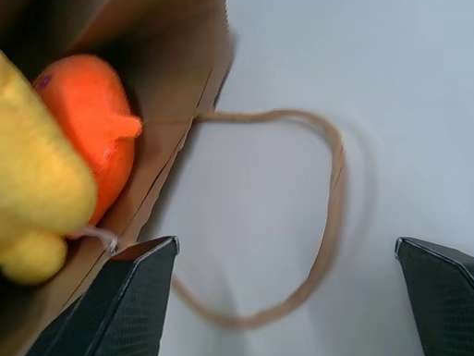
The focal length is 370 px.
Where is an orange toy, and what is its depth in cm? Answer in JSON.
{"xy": [95, 128], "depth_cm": 15.8}
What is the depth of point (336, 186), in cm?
12.8
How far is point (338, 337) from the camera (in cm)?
10.7
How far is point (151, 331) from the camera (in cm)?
7.9
